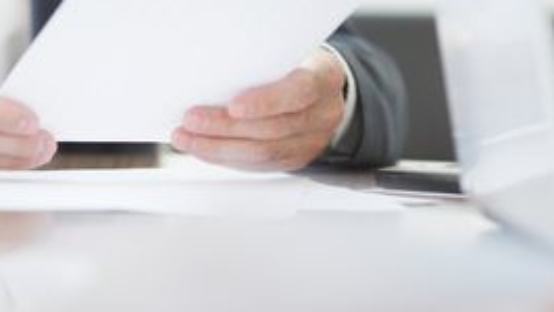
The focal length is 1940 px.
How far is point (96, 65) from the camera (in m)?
1.267
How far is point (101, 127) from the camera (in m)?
1.326
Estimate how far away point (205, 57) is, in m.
1.298
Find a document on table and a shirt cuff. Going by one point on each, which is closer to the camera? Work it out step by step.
Document on table: pixel (167, 192), depth ~ 127.6 cm
Shirt cuff: pixel (346, 98), depth ~ 157.2 cm
Compare the depths: 127.6 < 157.2
Closer to the camera: document on table
